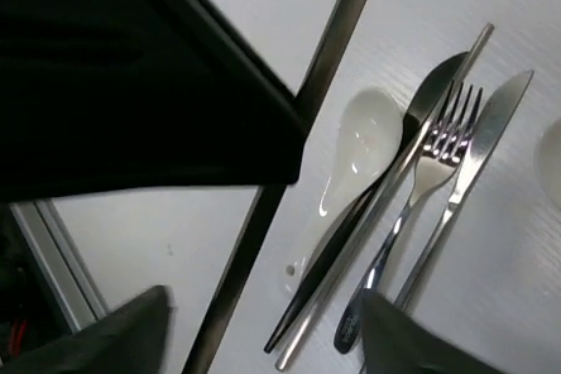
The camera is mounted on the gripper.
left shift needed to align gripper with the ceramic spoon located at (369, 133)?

No.

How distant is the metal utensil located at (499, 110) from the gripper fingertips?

It's 18.1 cm.

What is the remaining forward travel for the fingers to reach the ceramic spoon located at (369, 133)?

15.4 cm from the fingertips.

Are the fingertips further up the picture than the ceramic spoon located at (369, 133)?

No.

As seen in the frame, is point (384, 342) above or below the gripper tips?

Point (384, 342) appears below the gripper tips in the frame.

